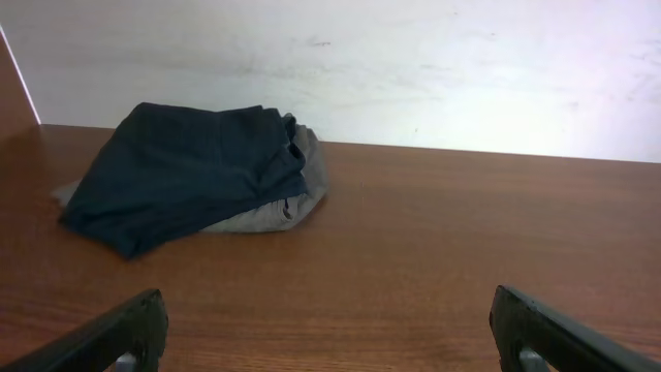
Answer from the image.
> Is the navy garment at (193, 165) closer to the image's right edge than to its left edge?
1) yes
2) no
2
> If the robot turns its camera a little to the right, does the navy garment at (193, 165) move toward the middle of the view?
1) no
2) yes
1
